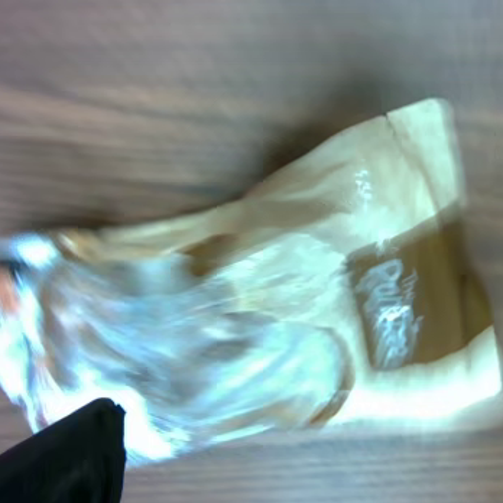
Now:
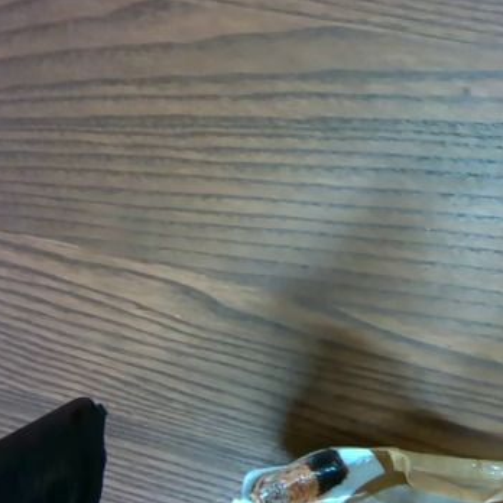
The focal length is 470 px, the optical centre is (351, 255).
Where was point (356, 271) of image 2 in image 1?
[69, 46]
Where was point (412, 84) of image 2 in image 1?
out of view
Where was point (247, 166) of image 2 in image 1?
out of view
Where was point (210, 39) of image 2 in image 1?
out of view
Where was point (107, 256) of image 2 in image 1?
out of view
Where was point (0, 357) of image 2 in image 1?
out of view
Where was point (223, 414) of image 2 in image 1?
out of view
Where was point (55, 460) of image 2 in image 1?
on the gripper
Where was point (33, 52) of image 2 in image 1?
out of view
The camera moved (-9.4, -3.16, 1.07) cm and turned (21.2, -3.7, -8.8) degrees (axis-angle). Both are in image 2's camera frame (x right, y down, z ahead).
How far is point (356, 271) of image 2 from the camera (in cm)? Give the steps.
Match in image 1: (69, 46)
Lens distortion: small
With the camera's turn undone = (69, 46) rotated by (-21.2, 3.7, 8.8) degrees = (151, 203)
Shift in x = 151 - 356 = -205 px
Pixels from centre = 151 - 351 = -200 px
Depth = (focal length * move right - pixels from centre * move ahead) / shift = (470 * (-9.4) - (-200) * 1.07) / (-205) = (-4418 - (-214)) / (-205) = -4204 / (-205) = 20.5 cm
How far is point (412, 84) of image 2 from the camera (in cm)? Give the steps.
Match in image 1: out of view, so can't triangulate
Depth ≈ 20.1 cm
